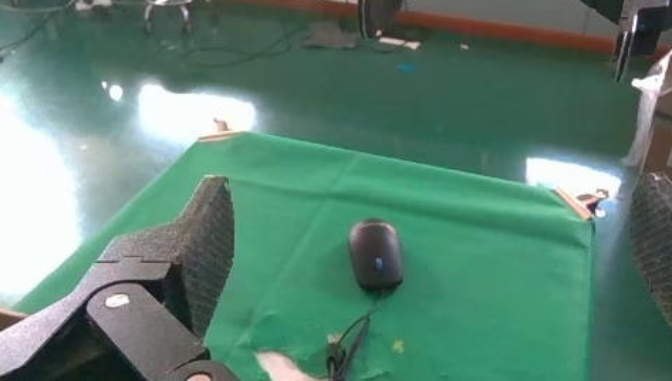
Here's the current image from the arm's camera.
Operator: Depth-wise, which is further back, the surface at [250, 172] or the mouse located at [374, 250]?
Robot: surface at [250, 172]
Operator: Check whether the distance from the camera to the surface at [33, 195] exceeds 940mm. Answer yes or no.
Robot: yes
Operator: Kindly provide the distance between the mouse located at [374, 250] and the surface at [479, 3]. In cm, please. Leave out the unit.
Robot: 248.1
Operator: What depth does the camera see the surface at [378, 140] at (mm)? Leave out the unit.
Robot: 2122
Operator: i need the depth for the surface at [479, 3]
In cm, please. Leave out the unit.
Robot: 286.5
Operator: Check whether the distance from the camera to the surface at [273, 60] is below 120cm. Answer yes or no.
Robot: no
